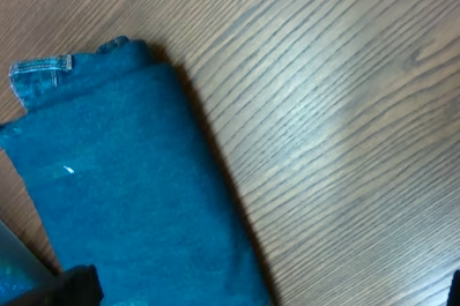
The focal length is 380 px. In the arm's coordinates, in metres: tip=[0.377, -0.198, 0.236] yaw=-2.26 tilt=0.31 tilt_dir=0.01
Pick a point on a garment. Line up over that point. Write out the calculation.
Garment: at (104, 144)
Where the gripper would land: (331, 137)
Gap right in the picture ≈ -0.183 m
Gap up in the picture ≈ -0.004 m
Picture right, in the arm's axes = (cos(yaw), sin(yaw)) = (cos(-2.26), sin(-2.26)) = (-0.636, -0.772)
Picture up, in the arm's axes = (-sin(yaw), cos(yaw)) = (0.772, -0.636)
Move = gap right × picture right + gap up × picture up = -0.183 × (-0.636, -0.772) + (-0.004) × (0.772, -0.636) = (0.113, 0.144) m
New position = tip + move = (0.377, -0.198) + (0.113, 0.144) = (0.490, -0.054) m
Length of the move = √(0.113² + 0.144²) = 0.183 m
Already lined up (within 0.02 m)? 0.183 ≥ 0.02, so no
